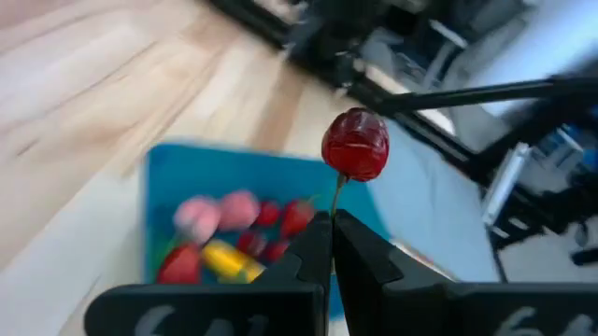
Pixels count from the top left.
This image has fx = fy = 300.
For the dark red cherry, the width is 0.9 in.
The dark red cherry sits 4.0 in from the camera.
